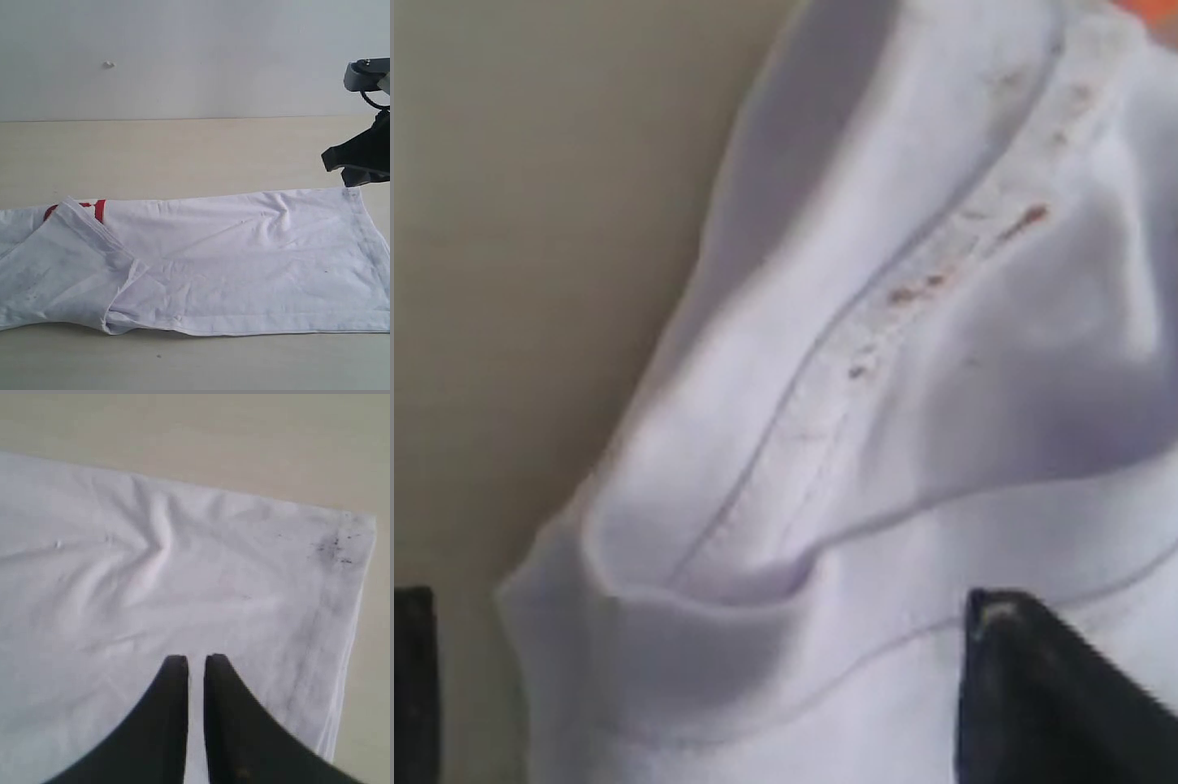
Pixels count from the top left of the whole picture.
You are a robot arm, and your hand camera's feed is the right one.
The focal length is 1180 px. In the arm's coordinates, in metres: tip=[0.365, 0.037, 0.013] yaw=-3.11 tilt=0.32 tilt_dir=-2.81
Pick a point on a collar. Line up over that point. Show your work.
Collar: pixel (988, 224)
Spot straight below the gripper: (660, 594)
Offset right in the picture ≈ 0.039 m
Offset up in the picture ≈ 0.041 m
Picture right, in the arm's axes = (cos(yaw), sin(yaw)) = (cos(-3.11), sin(-3.11)) = (-1.000, -0.032)
Picture up, in the arm's axes = (-sin(yaw), cos(yaw)) = (0.032, -1.000)
Move = offset right * picture right + offset up * picture up = 0.039 * (-1.000, -0.032) + 0.041 * (0.032, -1.000) = (-0.038, -0.042) m
New position = tip + move = (0.365, 0.037) + (-0.038, -0.042) = (0.327, -0.005) m
Length of the move = sqrt((-0.038)^2 + (-0.042)^2) = 0.057 m
Lined up before moving (within 0.02 m)? 0.057 >= 0.02, so no
